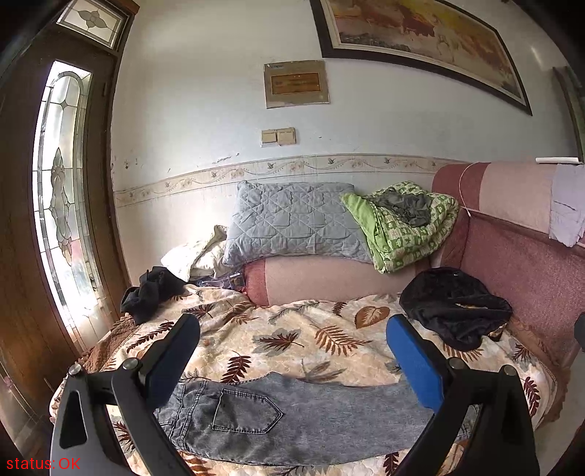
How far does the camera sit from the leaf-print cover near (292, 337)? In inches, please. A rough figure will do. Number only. 26
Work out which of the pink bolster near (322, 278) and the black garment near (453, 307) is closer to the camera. black garment
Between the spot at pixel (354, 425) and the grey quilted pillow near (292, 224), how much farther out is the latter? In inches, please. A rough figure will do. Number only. 22
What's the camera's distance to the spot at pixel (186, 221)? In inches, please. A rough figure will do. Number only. 45
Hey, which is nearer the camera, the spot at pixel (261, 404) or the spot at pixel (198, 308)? spot at pixel (261, 404)
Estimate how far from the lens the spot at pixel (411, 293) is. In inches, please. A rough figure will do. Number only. 29
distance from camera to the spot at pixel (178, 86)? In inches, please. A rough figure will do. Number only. 36
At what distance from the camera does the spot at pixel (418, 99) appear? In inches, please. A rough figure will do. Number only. 36
